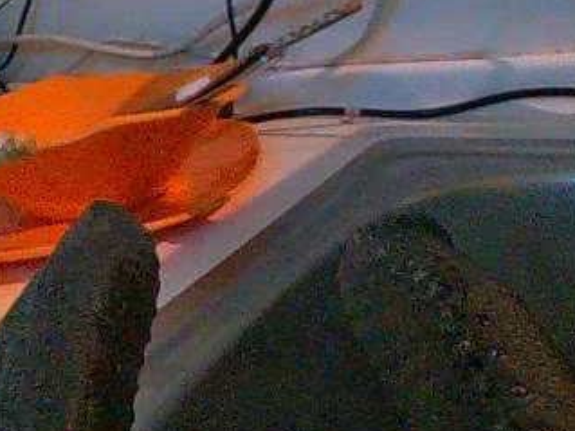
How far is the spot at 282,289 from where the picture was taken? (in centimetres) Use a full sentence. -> Along the camera's viewing axis, the spot at 282,289 is 30.4 cm out.
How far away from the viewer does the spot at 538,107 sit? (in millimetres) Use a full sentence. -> From the lens, the spot at 538,107 is about 454 mm away.
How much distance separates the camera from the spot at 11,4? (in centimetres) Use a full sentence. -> The estimated depth of the spot at 11,4 from the camera is 63.5 cm.
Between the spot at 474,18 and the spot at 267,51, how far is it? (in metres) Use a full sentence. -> The estimated distance from the spot at 474,18 to the spot at 267,51 is 0.178 m.
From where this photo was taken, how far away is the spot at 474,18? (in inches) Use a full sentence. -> The distance from the camera to the spot at 474,18 is 18.3 in.
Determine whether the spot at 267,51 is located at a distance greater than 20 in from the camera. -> Nope.
